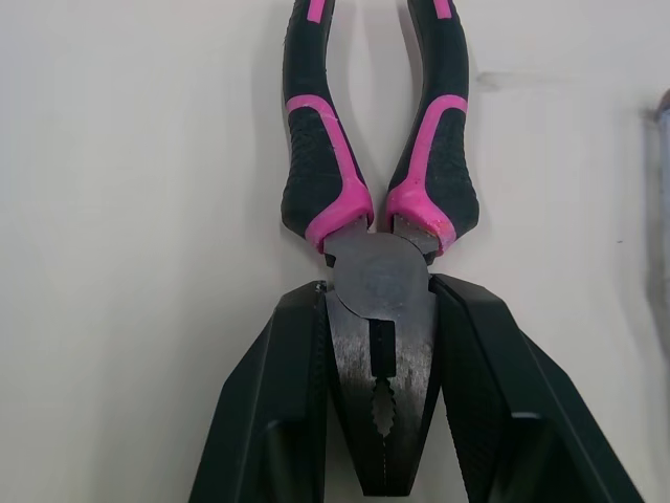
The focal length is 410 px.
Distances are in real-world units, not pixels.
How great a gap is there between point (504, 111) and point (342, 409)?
0.105 m

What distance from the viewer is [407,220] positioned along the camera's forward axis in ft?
0.319

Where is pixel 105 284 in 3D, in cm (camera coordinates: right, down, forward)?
(-5.8, 0.9, 10.4)

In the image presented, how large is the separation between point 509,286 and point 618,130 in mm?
66

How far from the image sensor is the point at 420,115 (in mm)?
109

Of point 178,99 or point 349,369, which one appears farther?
point 178,99

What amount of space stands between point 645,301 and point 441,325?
0.061 meters

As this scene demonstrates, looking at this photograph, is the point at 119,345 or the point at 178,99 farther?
the point at 178,99

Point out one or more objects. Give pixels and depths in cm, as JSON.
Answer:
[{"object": "pliers", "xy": [337, 201], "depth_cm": 9.5}]

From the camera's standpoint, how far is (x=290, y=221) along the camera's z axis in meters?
0.099

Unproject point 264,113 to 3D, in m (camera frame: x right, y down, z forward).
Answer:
(-0.022, -0.042, 0.128)

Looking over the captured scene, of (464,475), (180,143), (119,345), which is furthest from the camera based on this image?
(180,143)

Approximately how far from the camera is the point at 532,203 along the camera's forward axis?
0.384 ft

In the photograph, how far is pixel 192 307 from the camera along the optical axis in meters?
0.102

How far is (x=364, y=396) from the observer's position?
0.075m

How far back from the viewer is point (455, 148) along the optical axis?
103 mm

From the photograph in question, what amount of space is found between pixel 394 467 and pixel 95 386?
69 millimetres

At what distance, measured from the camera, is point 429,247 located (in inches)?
3.67
